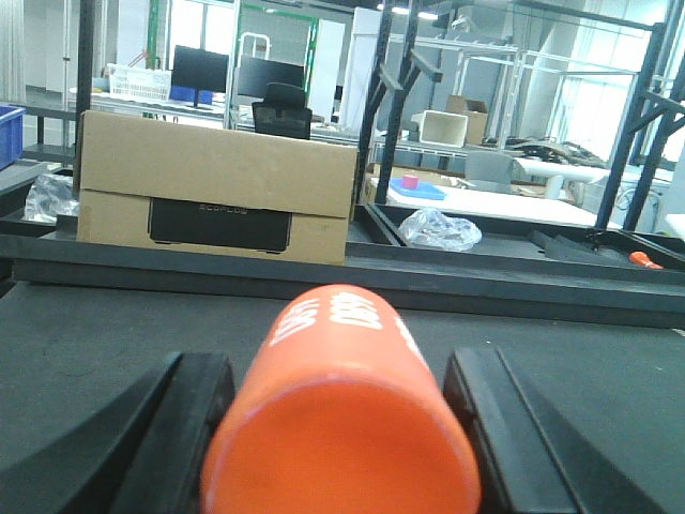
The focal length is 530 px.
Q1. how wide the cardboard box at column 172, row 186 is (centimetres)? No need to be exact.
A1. 21

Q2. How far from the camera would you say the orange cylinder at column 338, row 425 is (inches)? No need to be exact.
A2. 3

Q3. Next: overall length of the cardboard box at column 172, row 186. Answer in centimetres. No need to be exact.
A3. 45

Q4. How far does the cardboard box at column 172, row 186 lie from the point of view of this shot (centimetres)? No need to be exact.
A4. 89

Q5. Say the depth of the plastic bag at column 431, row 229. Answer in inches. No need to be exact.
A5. 68

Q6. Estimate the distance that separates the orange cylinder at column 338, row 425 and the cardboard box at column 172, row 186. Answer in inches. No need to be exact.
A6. 34

